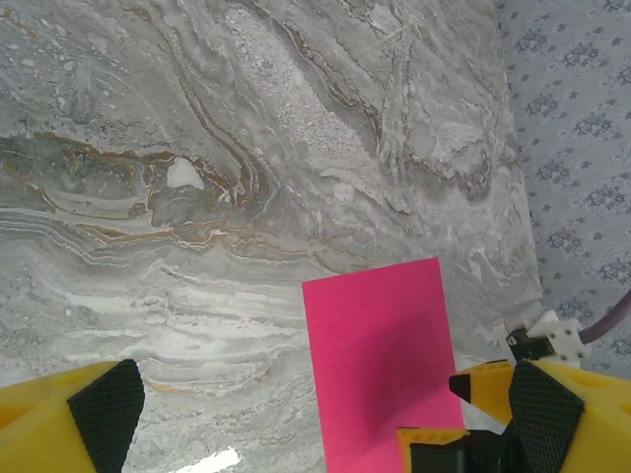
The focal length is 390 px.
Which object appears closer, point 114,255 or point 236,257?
point 114,255

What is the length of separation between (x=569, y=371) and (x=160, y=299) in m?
0.178

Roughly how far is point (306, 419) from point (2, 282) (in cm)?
18.5

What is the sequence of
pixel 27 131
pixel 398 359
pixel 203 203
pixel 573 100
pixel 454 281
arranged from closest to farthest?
pixel 27 131 → pixel 203 203 → pixel 398 359 → pixel 454 281 → pixel 573 100

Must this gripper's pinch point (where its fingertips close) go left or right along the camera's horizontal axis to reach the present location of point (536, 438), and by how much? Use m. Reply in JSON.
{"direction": "right", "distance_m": 0.045}

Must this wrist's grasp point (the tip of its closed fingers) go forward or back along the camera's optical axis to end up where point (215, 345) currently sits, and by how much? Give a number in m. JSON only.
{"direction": "forward", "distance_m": 0.123}

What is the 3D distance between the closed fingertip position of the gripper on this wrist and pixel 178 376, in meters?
0.135

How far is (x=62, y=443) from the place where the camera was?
6.6 centimetres

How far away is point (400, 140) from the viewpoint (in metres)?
0.379

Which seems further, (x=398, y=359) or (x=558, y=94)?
(x=558, y=94)

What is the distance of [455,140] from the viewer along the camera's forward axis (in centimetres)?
46.7

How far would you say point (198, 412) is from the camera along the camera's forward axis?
0.669 ft

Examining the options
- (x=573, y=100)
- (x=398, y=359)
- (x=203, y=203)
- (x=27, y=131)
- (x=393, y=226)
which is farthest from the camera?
(x=573, y=100)

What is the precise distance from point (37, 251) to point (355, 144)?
0.783ft

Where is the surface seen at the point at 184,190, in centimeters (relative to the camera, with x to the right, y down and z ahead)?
(-7.5, -2.6, 21.5)

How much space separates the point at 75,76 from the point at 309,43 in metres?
0.180

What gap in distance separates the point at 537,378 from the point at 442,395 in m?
0.300

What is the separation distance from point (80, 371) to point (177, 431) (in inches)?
5.28

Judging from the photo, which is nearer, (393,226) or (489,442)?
(489,442)

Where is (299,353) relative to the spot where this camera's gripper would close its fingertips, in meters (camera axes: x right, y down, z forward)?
(-0.015, 0.042, 0.163)

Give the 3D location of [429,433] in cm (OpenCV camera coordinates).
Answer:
(7.5, 13.4, 26.3)

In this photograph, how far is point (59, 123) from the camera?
0.578 ft

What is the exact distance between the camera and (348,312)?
11.36 inches

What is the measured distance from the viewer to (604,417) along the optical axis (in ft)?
0.207

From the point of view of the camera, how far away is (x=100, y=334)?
0.176m

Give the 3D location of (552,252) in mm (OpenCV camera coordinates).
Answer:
(393, 26, 649)

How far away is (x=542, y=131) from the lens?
0.656 meters
